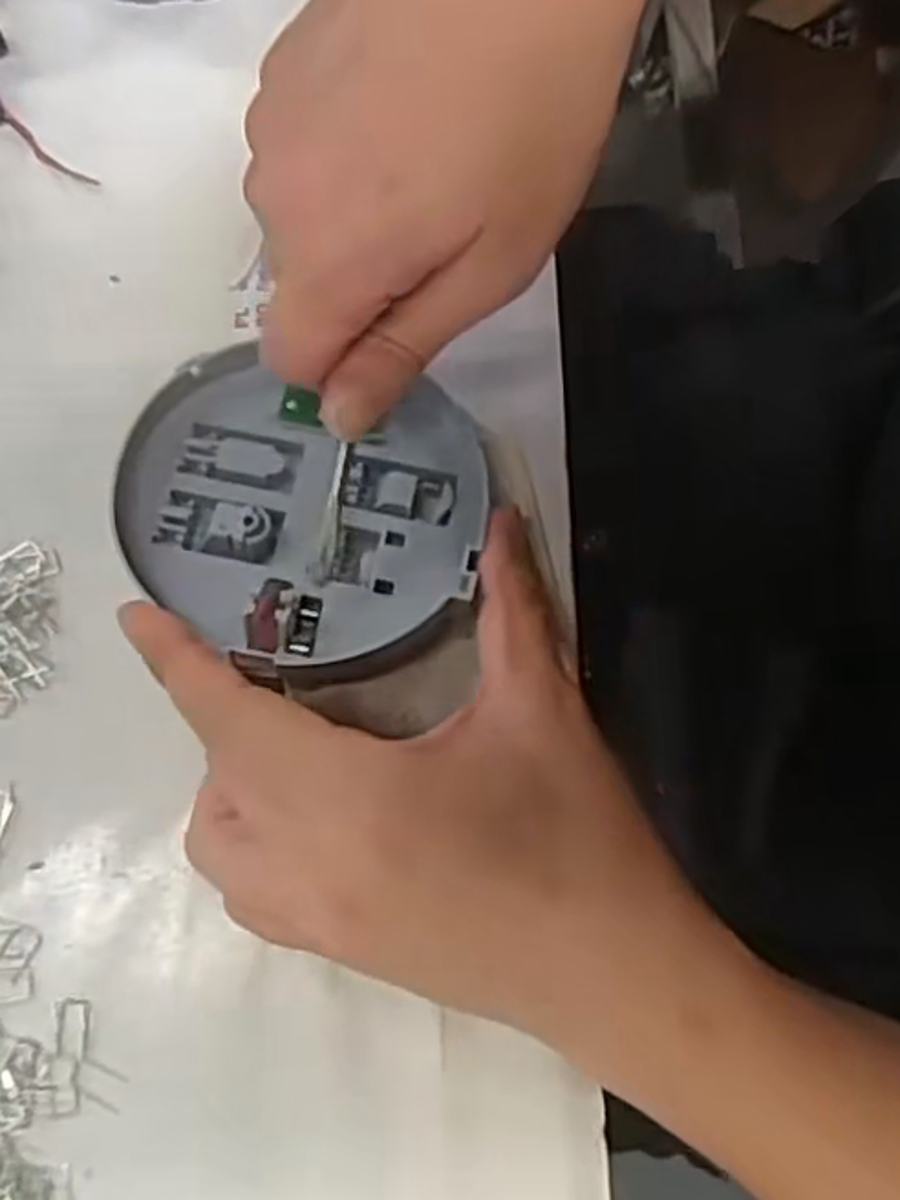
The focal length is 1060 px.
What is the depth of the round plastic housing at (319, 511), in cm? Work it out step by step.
Edges: (111, 509), (492, 509)
Physical size: about 10.8 cm
Size in the image = 492 - 111 = 381 px
Distance = focal length * physical size / size in the image = 1060 * 10.8 / 381 = 30.0 cm
